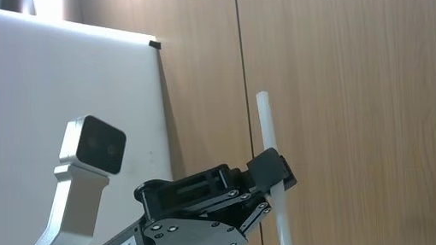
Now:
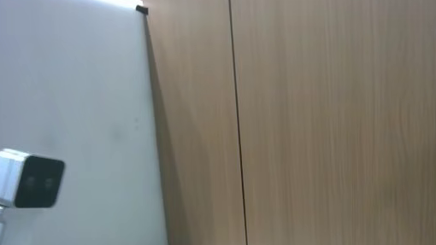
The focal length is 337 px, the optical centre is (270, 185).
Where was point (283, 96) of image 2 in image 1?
[297, 122]
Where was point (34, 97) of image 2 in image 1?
[51, 136]
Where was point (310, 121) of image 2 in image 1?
[327, 148]
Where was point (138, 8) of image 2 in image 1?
[151, 43]
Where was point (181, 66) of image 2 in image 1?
[194, 97]
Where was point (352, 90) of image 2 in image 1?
[370, 114]
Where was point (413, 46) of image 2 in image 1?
[433, 65]
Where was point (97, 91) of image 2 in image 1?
hidden
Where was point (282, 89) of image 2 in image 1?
[296, 115]
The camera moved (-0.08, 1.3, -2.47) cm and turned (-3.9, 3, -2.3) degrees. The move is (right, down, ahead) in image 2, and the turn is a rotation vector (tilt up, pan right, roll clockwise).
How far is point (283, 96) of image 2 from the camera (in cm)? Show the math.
In image 1: (297, 122)
Lens distortion: small
Corrected for the turn = (297, 122) rotated by (3.9, -3, 2.3) degrees = (283, 99)
Disparity in y = 99 - 96 = 3 px, too small to triangulate
Estimated depth ~ 57.0 cm
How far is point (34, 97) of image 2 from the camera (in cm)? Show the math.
In image 1: (51, 136)
Lens distortion: small
Corrected for the turn = (51, 136) rotated by (3.9, -3, 2.3) degrees = (25, 100)
Disparity in x = 25 - 34 = -9 px, too small to triangulate
Estimated depth ~ 70.2 cm
